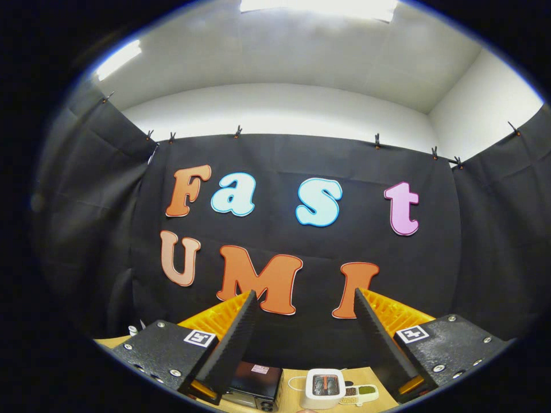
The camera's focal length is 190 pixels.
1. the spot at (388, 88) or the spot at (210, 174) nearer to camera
spot at (210, 174)
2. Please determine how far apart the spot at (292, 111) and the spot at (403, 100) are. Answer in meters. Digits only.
1.569
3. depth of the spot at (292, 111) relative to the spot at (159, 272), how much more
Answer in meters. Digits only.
0.974
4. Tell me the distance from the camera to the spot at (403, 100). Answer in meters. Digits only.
1.674
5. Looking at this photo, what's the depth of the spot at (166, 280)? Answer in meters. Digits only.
0.789
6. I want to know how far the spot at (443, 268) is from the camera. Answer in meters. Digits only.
0.548
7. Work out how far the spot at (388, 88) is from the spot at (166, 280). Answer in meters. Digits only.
3.012
